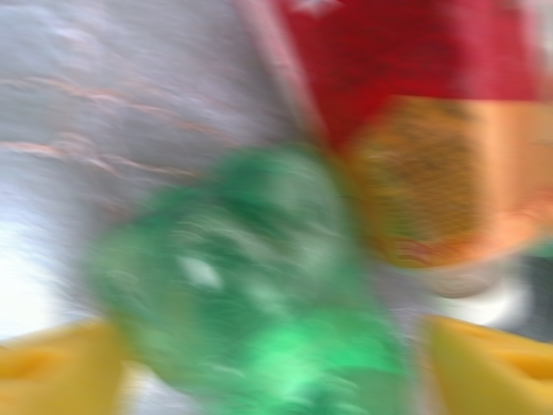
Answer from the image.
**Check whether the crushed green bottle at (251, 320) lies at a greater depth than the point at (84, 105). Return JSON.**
{"value": false}

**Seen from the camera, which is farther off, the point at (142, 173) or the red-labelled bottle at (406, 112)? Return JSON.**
{"value": "point at (142, 173)"}

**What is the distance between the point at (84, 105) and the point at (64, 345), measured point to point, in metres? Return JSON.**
{"value_m": 0.064}

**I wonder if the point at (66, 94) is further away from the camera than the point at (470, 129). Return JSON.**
{"value": true}

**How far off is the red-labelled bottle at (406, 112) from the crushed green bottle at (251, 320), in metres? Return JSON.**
{"value_m": 0.052}

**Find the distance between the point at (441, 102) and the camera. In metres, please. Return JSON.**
{"value_m": 0.067}

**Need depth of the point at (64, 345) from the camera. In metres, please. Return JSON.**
{"value_m": 0.072}

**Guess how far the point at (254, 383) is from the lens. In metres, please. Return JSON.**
{"value_m": 0.070}

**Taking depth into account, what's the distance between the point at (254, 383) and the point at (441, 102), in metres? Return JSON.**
{"value_m": 0.069}

